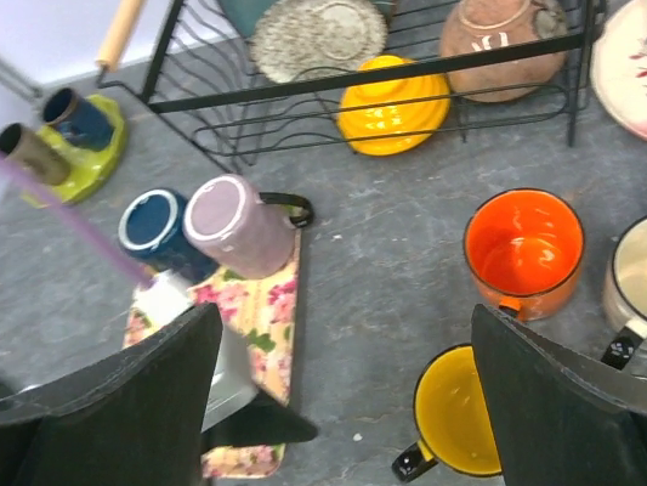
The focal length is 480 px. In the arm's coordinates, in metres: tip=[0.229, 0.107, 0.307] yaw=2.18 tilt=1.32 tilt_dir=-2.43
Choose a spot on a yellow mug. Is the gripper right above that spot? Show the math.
Yellow mug: at (448, 402)
Spot straight below the gripper: (469, 408)
Offset right in the image ≈ -0.013 m
Offset up in the image ≈ 0.002 m
Image right, in the arm's axes = (cos(yaw), sin(yaw)) = (cos(2.18), sin(2.18)) = (-0.572, 0.820)
Image up, in the arm's axes = (-sin(yaw), cos(yaw)) = (-0.820, -0.572)
Move = offset right × image right + offset up × image up = -0.013 × (-0.572, 0.820) + 0.002 × (-0.820, -0.572) = (0.006, -0.012) m
Goal = tip + move = (0.229, 0.107) + (0.006, -0.012) = (0.235, 0.095) m
Length of the move = √(0.006² + (-0.012)²) = 0.013 m
Lined up (within 0.02 m)? 0.013 < 0.02, so yes
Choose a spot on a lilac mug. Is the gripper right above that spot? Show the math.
Lilac mug: at (236, 224)
Spot straight below the gripper: (469, 408)
Offset right in the image ≈ -0.188 m
Offset up in the image ≈ 0.165 m
Image right, in the arm's axes = (cos(yaw), sin(yaw)) = (cos(2.18), sin(2.18)) = (-0.572, 0.820)
Image up, in the arm's axes = (-sin(yaw), cos(yaw)) = (-0.820, -0.572)
Move = offset right × image right + offset up × image up = -0.188 × (-0.572, 0.820) + 0.165 × (-0.820, -0.572) = (-0.028, -0.249) m
Goal = tip + move = (0.229, 0.107) + (-0.028, -0.249) = (0.201, -0.142) m
Length of the move = √((-0.028)² + (-0.249)²) = 0.251 m
Lined up (within 0.02 m)? 0.251 ≥ 0.02, so no
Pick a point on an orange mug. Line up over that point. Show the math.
Orange mug: at (525, 238)
Spot straight below the gripper: (469, 408)
Offset right in the image ≈ 0.062 m
Offset up in the image ≈ 0.143 m
Image right, in the arm's axes = (cos(yaw), sin(yaw)) = (cos(2.18), sin(2.18)) = (-0.572, 0.820)
Image up, in the arm's axes = (-sin(yaw), cos(yaw)) = (-0.820, -0.572)
Move = offset right × image right + offset up × image up = 0.062 × (-0.572, 0.820) + 0.143 × (-0.820, -0.572) = (-0.153, -0.031) m
Goal = tip + move = (0.229, 0.107) + (-0.153, -0.031) = (0.076, 0.076) m
Length of the move = √((-0.153)² + (-0.031)²) = 0.156 m
Lined up already (within 0.02 m)? 0.156 ≥ 0.02, so no
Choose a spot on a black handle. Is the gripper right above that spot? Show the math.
Black handle: at (302, 220)
Spot straight below the gripper: (469, 408)
Offset right in the image ≈ -0.154 m
Offset up in the image ≈ 0.198 m
Image right, in the arm's axes = (cos(yaw), sin(yaw)) = (cos(2.18), sin(2.18)) = (-0.572, 0.820)
Image up, in the arm's axes = (-sin(yaw), cos(yaw)) = (-0.820, -0.572)
Move = offset right × image right + offset up × image up = -0.154 × (-0.572, 0.820) + 0.198 × (-0.820, -0.572) = (-0.074, -0.240) m
Goal = tip + move = (0.229, 0.107) + (-0.074, -0.240) = (0.155, -0.133) m
Length of the move = √((-0.074)² + (-0.240)²) = 0.251 m
Lined up (within 0.02 m)? 0.251 ≥ 0.02, so no
